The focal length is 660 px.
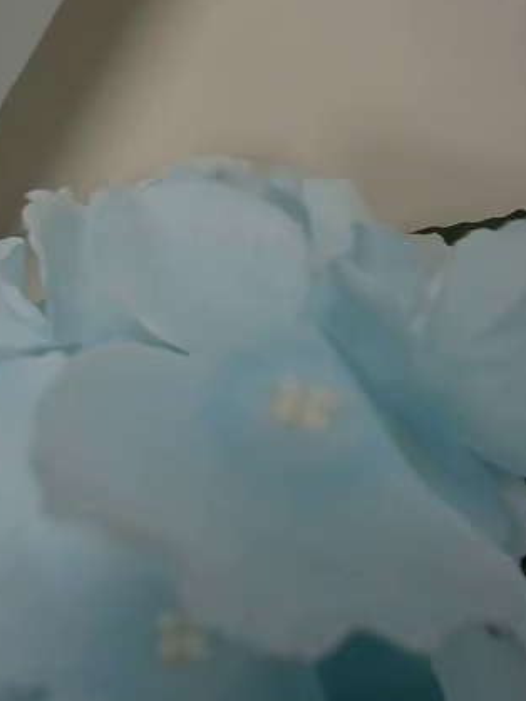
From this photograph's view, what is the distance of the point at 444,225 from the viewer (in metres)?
0.128

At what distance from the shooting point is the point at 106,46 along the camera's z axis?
5.17 inches

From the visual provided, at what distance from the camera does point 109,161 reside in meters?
0.131

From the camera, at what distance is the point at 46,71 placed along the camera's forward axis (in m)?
0.132

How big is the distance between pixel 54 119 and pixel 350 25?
64 mm

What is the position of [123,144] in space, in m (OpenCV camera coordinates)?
(-0.029, -0.043, 0.131)

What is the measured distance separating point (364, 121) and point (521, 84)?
0.032m

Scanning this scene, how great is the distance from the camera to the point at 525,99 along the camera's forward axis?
0.127 m

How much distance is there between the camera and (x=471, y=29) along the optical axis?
12.8 cm

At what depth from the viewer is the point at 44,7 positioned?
10.6 cm

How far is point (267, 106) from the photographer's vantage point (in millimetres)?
130

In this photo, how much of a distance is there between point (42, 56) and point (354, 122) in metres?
0.067

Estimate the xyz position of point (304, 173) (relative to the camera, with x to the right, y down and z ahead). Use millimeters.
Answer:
(8, -36, 129)

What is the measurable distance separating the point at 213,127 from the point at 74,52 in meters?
0.034

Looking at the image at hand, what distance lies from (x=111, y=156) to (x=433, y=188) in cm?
6.5

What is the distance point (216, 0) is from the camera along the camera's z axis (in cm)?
13.0

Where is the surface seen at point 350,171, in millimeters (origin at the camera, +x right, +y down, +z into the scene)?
(18, -36, 129)
